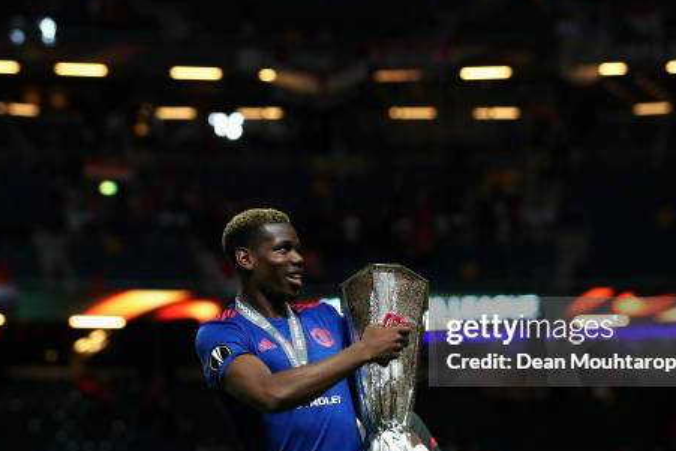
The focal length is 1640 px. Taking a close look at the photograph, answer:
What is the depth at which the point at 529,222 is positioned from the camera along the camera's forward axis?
30562mm

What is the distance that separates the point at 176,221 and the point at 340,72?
17.8 feet

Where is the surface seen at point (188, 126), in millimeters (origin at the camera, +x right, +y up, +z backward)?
(-3219, 2125, -35162)

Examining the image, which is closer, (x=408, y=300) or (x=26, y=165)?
(x=408, y=300)

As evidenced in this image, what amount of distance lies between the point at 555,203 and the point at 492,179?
83.3 inches

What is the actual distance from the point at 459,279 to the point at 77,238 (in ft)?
23.2

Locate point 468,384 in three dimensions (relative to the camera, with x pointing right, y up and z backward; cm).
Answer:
(65, -79, -812)

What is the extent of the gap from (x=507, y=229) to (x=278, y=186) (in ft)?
17.6

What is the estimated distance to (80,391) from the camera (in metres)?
29.9

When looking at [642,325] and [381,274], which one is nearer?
[381,274]

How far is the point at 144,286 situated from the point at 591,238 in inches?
322

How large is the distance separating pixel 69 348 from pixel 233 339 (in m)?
26.4

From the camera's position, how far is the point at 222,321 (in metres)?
6.02

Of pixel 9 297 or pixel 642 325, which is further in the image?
pixel 9 297

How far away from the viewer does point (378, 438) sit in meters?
5.78

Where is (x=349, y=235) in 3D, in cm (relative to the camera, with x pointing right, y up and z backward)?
(22, -19, -3017)

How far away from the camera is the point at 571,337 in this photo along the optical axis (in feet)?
25.4

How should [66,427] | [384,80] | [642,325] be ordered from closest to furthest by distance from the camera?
1. [642,325]
2. [66,427]
3. [384,80]

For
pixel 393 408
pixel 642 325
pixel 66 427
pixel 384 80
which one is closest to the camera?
pixel 393 408

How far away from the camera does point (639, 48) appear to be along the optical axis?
106 ft

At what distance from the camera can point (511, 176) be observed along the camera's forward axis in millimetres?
32993

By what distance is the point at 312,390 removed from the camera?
220 inches

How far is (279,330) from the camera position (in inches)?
238
